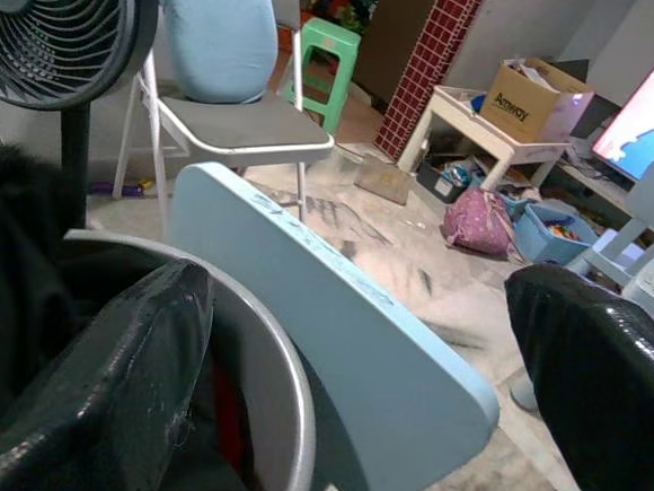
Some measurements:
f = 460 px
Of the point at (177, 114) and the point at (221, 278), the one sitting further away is the point at (177, 114).
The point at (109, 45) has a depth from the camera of 51.8 centimetres.
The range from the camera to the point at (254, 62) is 112.8 centimetres.
